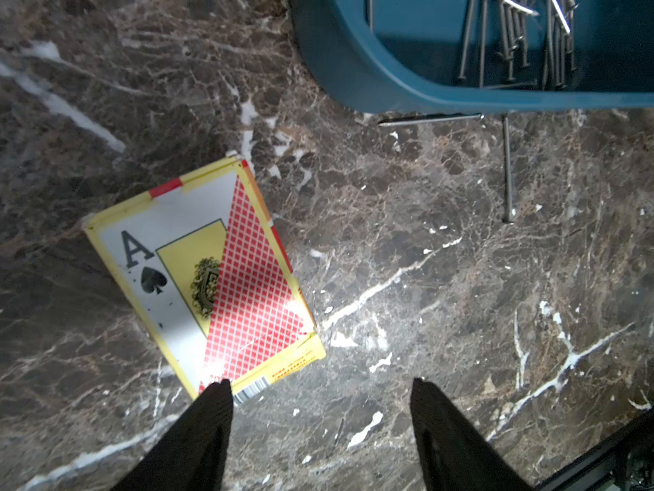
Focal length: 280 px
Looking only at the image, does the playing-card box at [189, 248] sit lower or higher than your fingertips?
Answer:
higher
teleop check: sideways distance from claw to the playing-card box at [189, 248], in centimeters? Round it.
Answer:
left by 6
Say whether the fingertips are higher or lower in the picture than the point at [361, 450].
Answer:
higher
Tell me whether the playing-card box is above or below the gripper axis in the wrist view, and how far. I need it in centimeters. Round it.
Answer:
up by 3
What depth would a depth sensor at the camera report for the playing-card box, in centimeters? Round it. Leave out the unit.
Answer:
12
